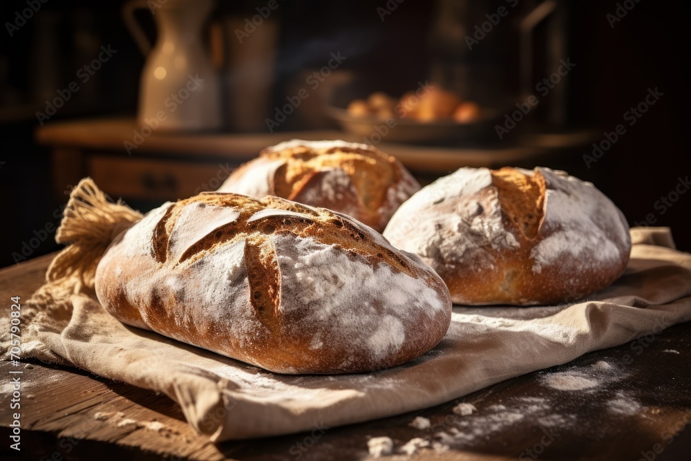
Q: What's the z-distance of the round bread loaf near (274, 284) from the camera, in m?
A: Close to 0.805 m.
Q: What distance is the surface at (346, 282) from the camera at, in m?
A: Maybe 0.799 m.
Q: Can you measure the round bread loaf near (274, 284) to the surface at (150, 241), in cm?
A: 11.9 cm or so.
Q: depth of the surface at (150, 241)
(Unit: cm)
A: Roughly 86.6 cm from the viewpoint.
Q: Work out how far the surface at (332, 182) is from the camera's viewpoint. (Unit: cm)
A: Somewhere near 99.7 cm.
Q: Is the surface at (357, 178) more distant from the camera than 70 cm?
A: Yes
